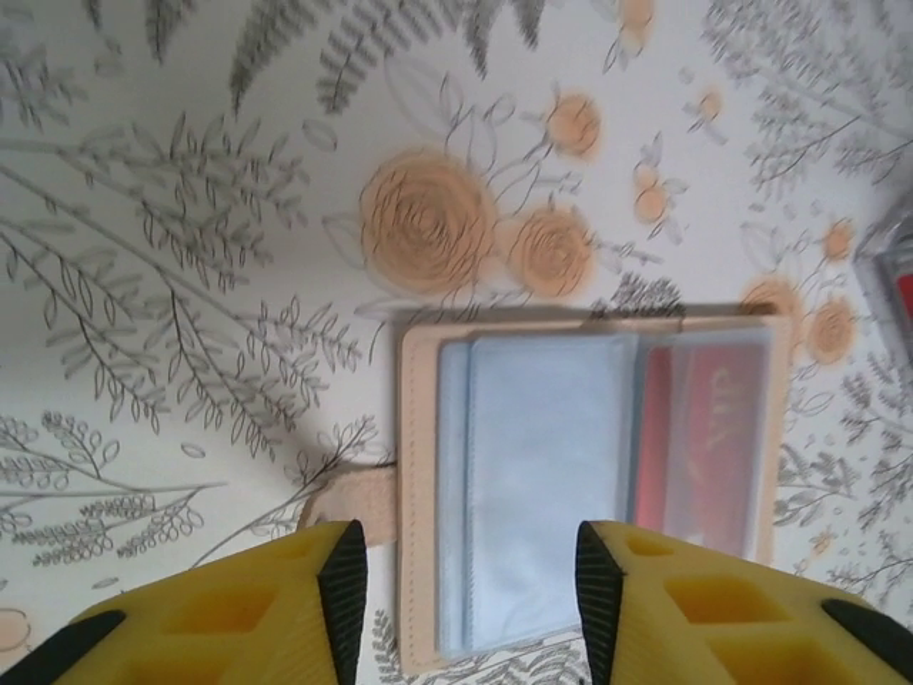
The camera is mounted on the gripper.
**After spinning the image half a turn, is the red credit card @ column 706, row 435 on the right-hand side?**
No.

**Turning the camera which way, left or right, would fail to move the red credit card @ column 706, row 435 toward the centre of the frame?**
Left.

